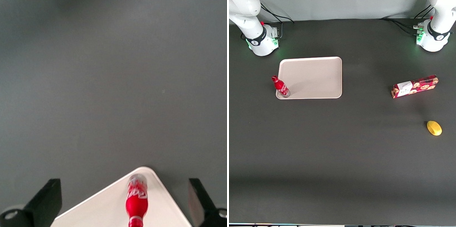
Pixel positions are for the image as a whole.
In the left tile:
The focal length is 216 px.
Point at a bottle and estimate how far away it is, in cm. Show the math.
Pixel: (136, 202)
Endpoints: (125, 204), (148, 204)
Size in the image = 148 - 125 = 23 px
Actual size ≈ 4.7 cm
Distance = focal length * actual size / size in the image = 216 * 4.7 / 23 = 44.1 cm
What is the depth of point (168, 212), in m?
0.576
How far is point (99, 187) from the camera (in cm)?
57.1
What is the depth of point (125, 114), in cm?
54.2
